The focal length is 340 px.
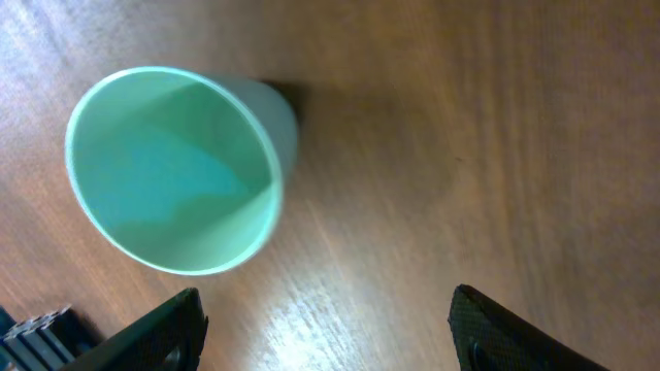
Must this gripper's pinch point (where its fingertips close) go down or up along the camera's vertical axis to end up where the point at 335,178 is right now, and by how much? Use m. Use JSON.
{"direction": "up", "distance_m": 0.038}

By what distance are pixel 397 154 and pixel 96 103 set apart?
14.0 cm

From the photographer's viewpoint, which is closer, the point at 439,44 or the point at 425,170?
the point at 439,44

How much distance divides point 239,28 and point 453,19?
0.107 metres

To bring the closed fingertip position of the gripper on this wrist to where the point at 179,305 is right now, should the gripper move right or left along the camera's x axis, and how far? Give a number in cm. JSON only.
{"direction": "left", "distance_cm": 3.6}

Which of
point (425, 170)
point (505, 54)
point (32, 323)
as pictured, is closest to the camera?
point (505, 54)

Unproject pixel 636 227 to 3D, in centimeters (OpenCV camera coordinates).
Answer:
(17.4, 2.3, 18.9)

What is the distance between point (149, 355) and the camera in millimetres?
67

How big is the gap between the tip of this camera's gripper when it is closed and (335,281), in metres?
0.133

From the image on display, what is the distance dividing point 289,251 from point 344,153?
0.253 feet

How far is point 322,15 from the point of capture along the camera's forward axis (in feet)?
0.548

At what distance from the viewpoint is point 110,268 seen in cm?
24.3

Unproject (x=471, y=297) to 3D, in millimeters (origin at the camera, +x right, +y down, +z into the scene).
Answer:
(35, 28, 84)

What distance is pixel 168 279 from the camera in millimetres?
241

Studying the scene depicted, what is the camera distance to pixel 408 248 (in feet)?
0.689

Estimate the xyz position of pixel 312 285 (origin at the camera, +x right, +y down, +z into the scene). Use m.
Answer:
(-0.013, 0.068, 0.229)

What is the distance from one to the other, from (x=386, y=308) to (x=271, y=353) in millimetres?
99

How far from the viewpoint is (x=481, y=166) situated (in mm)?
186

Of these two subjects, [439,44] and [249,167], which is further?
[249,167]

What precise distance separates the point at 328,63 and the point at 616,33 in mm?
137

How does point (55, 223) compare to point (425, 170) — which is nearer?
point (425, 170)

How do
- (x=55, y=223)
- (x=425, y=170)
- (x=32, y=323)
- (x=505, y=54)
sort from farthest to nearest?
(x=32, y=323) → (x=55, y=223) → (x=425, y=170) → (x=505, y=54)

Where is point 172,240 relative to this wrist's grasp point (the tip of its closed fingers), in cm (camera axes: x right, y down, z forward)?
(-6.4, -1.2, 4.1)

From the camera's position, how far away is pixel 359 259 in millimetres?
217

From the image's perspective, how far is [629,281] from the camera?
0.662 ft

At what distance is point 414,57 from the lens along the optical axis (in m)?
0.169

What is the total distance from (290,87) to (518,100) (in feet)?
0.392
